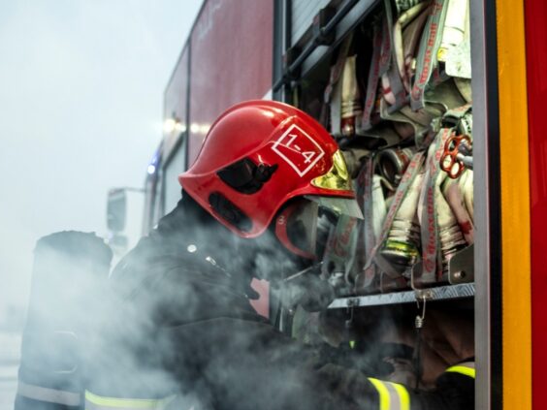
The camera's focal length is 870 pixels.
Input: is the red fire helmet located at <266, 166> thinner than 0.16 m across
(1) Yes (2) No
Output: 2
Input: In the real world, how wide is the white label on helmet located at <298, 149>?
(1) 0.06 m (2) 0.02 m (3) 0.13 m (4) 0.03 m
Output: 1
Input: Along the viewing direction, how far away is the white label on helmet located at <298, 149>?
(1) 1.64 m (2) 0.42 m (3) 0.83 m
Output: 1
